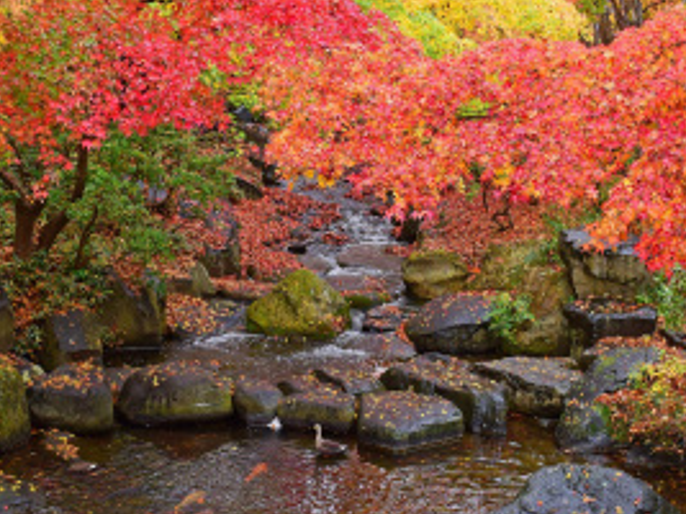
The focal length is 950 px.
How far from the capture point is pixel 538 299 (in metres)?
18.3

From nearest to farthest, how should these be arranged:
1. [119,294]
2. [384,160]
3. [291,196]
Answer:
[384,160], [119,294], [291,196]

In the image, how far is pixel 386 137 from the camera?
9.72 m

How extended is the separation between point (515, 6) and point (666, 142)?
1148 cm

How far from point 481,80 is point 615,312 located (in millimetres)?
8387

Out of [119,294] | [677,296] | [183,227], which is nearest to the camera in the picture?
[677,296]

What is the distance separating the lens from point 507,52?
9572 mm

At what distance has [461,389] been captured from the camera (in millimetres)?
14058

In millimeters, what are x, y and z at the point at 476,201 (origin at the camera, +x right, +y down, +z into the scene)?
(3655, -1469, 26002)

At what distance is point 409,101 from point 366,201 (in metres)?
21.9

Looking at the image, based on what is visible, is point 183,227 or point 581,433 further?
point 183,227

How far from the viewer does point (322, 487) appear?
11802mm

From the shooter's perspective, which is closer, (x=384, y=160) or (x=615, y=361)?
(x=384, y=160)

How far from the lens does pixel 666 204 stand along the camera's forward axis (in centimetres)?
735

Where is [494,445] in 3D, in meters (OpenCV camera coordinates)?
(2.16, 2.70, 13.30)

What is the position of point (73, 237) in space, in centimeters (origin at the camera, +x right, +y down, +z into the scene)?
(-492, -32, 1750)

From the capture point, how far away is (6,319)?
15.4m

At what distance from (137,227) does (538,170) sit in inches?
389

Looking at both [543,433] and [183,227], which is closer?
[543,433]

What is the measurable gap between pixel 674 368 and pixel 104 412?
26.2 ft

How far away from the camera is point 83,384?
13652mm

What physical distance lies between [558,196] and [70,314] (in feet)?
32.3

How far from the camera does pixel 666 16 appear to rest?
1060cm
